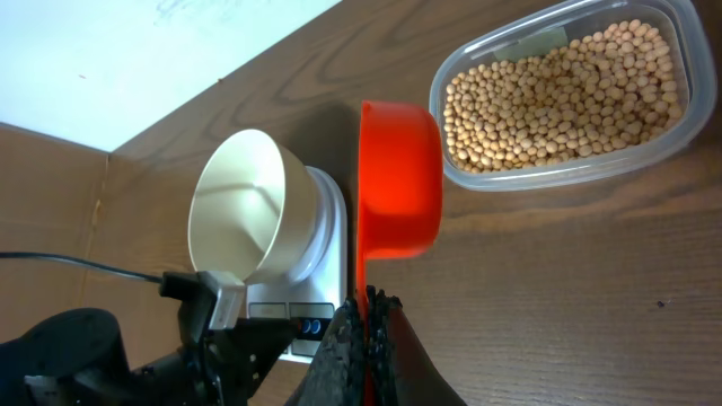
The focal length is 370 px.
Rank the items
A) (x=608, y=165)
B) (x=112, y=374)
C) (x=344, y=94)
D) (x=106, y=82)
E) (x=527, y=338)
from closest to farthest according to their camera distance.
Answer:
(x=608, y=165) < (x=112, y=374) < (x=527, y=338) < (x=344, y=94) < (x=106, y=82)

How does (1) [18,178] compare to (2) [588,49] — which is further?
(1) [18,178]

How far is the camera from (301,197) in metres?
0.35

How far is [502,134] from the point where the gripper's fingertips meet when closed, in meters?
0.22

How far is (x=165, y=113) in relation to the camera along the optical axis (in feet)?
2.58

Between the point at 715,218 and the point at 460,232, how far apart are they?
16.6cm

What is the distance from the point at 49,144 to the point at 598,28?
1.13 m

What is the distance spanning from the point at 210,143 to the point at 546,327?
0.58m

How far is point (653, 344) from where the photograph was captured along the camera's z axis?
23.0 cm

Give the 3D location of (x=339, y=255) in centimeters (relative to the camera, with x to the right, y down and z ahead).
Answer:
(-1.9, 5.6, 38.0)

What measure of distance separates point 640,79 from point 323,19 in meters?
0.41

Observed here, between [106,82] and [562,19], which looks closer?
[562,19]

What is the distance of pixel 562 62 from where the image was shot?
260 millimetres

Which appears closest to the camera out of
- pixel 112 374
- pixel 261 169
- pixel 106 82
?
pixel 112 374

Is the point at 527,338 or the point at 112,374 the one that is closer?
the point at 112,374

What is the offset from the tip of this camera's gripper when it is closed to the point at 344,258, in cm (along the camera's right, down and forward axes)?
(-1.3, 2.6, 29.1)

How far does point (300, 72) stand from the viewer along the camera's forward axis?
0.53 meters

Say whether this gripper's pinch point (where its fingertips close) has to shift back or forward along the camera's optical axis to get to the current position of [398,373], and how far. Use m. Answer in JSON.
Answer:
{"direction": "back", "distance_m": 0.037}

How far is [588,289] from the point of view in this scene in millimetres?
258

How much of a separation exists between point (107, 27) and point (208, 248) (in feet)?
1.32

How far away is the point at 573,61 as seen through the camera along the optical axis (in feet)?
0.84

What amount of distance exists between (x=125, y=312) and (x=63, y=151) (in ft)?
1.60

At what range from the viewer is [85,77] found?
26.15 inches

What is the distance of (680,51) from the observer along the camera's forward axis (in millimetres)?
207

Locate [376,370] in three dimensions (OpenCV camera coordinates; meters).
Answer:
(0.003, 0.031, 0.068)

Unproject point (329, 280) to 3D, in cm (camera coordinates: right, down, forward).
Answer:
(-2.8, 8.2, 37.7)

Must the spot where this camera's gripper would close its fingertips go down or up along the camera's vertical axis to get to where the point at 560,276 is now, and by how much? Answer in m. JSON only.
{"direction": "down", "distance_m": 0.022}
